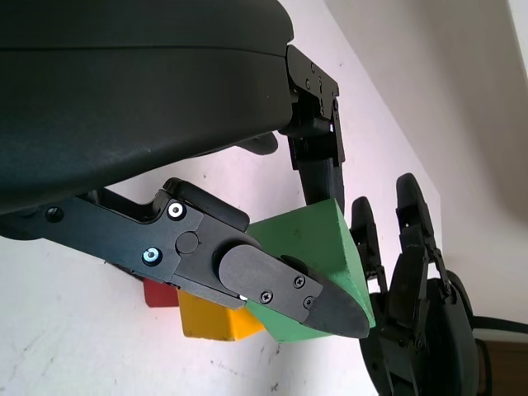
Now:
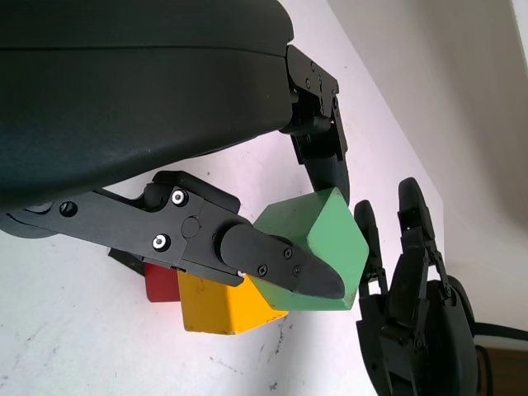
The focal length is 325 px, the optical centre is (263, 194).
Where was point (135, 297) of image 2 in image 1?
[134, 302]
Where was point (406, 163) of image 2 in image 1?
[403, 159]
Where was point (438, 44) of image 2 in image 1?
[433, 40]
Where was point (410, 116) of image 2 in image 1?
[406, 113]
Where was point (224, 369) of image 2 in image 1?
[225, 372]
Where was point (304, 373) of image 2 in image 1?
[306, 373]
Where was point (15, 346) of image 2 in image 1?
[11, 357]
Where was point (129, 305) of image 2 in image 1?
[128, 311]
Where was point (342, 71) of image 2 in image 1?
[338, 68]
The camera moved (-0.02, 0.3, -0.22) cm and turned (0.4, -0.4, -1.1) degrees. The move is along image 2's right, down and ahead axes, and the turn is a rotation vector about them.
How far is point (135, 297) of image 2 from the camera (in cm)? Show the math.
In image 1: (134, 302)
Lens distortion: small
Without the rotation = (134, 302) rotated by (-0.4, 0.4, 1.1) degrees = (134, 302)
Disparity in y = 302 - 297 = 5 px, too small to triangulate
Depth ≈ 21.9 cm
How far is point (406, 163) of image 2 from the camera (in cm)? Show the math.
In image 1: (403, 159)
Lens distortion: small
Without the rotation = (403, 159) rotated by (-0.4, 0.4, 1.1) degrees = (406, 164)
Disparity in y = 164 - 163 = 1 px, too small to triangulate
Depth ≈ 61.7 cm
